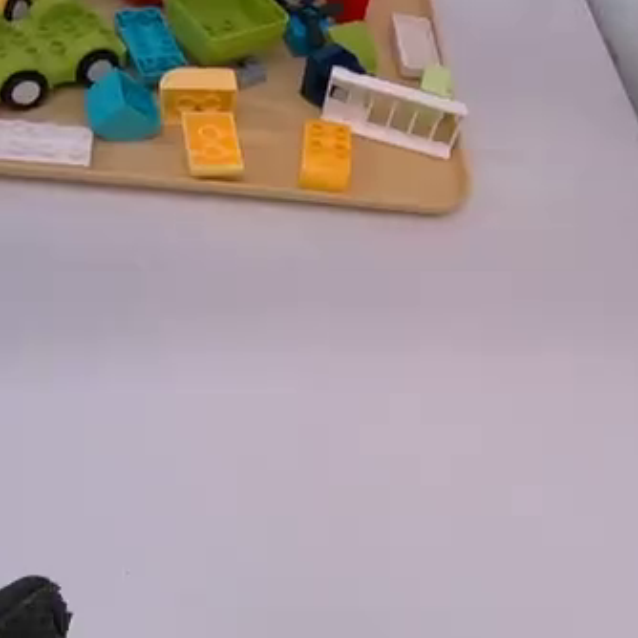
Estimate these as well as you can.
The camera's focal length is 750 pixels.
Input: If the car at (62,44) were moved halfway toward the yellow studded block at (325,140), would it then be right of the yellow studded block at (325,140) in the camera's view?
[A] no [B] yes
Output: A
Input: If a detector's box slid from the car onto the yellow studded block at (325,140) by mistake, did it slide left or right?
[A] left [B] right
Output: B
